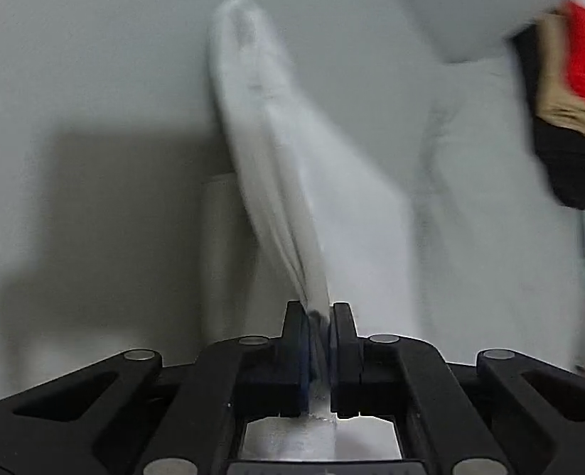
how far apart point [126, 142] and point [101, 162]
I need it in cm.
2 cm
Estimate the true distance between point [198, 384] and point [432, 324].
(A) 13 cm (B) 41 cm (C) 23 cm
(B)
Need depth of point [542, 163] from the camera.
(A) 39 cm (B) 60 cm
(B)
Looking at this photo, is point [202, 421] farther from the camera than point [31, 231]?
(A) No (B) Yes
(A)
What is the distance between point [31, 231] and point [542, 163], measured point to point?
(A) 126 cm (B) 274 cm (C) 58 cm (D) 27 cm
(C)
i need the depth for point [432, 324]
(A) 21 cm (B) 31 cm (C) 46 cm (D) 69 cm
(C)
